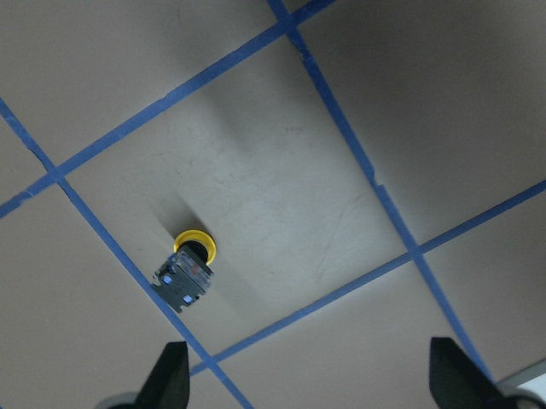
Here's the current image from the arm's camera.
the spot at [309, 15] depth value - 311 mm
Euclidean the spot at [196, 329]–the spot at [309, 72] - 271 mm
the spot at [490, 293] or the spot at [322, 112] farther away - The spot at [490, 293]
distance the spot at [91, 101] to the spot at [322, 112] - 194 mm
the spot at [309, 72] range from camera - 325 mm
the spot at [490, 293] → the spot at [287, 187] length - 232 mm
